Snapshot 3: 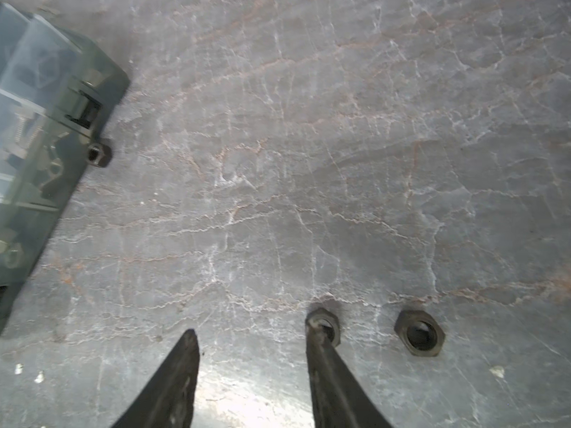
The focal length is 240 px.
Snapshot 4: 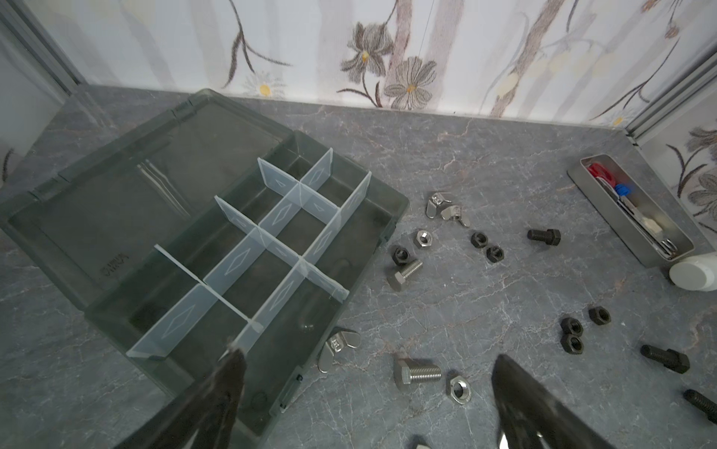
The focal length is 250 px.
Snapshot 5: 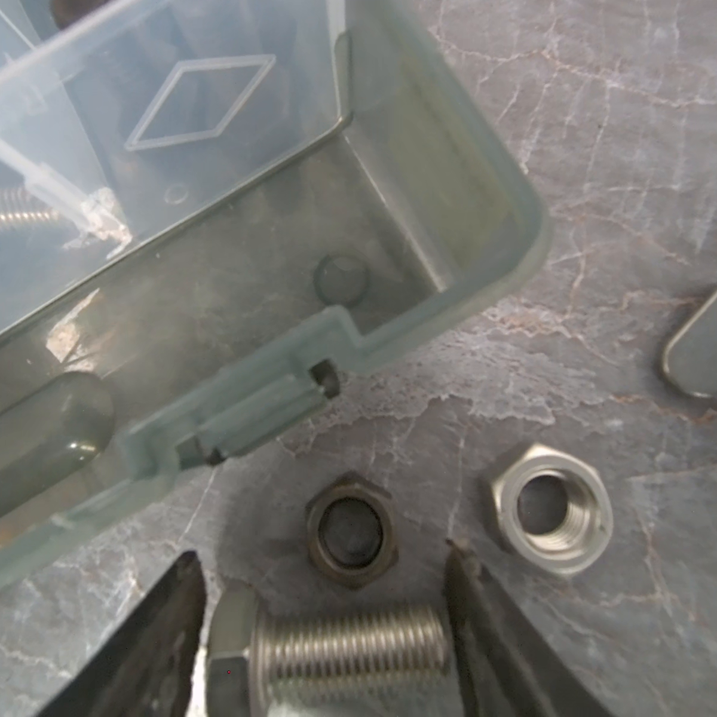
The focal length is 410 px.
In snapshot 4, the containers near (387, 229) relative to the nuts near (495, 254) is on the left.
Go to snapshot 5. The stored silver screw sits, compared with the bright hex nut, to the left in the photo.
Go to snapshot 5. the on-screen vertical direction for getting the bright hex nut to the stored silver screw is down
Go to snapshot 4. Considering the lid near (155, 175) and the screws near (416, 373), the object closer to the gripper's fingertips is the screws.
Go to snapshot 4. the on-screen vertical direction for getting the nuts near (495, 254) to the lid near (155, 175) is up
